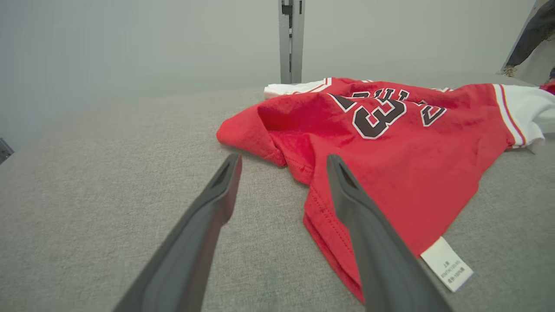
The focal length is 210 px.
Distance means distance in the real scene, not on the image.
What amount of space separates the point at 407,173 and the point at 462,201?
0.053 metres

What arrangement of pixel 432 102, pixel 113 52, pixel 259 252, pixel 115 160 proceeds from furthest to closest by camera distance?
pixel 113 52 > pixel 432 102 > pixel 115 160 > pixel 259 252

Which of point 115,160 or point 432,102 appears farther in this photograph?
point 432,102

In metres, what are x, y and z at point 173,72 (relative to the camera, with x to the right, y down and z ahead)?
(-0.325, -0.241, 0.648)

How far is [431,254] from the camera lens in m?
0.162

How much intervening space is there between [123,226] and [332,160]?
0.638 feet

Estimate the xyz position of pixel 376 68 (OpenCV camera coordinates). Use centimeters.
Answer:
(36.2, -30.0, 77.5)

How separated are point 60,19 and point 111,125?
480 millimetres

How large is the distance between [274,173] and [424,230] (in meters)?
0.143

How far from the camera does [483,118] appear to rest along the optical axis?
0.264 metres

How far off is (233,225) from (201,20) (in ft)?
2.016

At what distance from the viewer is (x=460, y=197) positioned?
19.5cm

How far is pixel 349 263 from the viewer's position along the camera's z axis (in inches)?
6.06

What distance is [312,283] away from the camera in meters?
0.152

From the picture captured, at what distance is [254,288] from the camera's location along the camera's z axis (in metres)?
0.150

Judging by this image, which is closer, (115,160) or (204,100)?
(115,160)

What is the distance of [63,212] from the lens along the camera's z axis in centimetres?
19.5

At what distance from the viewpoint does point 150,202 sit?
203mm

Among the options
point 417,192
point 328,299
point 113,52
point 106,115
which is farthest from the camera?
point 113,52

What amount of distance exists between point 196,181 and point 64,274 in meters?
0.123

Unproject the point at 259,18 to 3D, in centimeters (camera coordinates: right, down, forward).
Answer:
(-5.4, -38.4, 61.1)

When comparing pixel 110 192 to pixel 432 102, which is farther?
pixel 432 102

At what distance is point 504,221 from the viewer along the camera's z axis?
181 mm
